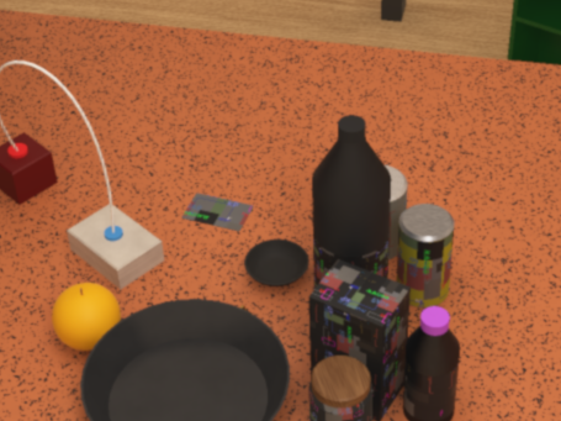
The bowl at (x=276, y=262) lies at roughly 1.59 m from the camera.
Taking depth into account, the bottle at (x=430, y=372) and the bowl at (x=276, y=262) are 0.33 m apart.
Going straight from the pan at (x=188, y=385) to pixel (x=139, y=250) covers 0.21 m.
Measured point to point, pixel (x=292, y=324) and pixel (x=311, y=396) are 0.20 m apart.
The range from the camera to pixel (x=350, y=385) is 1.31 m.
As far as I can tell, the bottle at (x=430, y=372) is 1.32 m from the camera.
The depth gap between pixel (x=311, y=396) and the farther pixel (x=139, y=250) is 0.24 m.
The pan at (x=188, y=385) is at a depth of 1.44 m.
